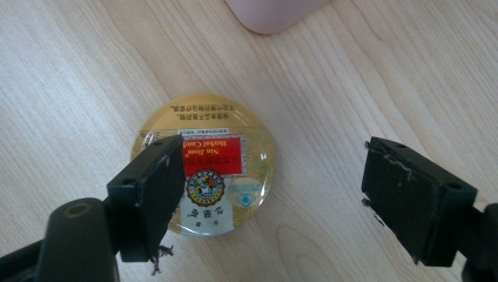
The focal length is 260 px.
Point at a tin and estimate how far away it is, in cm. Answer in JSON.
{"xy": [235, 135], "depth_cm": 12.8}
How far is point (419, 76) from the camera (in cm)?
17.6
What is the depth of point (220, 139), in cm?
12.6
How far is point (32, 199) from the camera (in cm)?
13.2
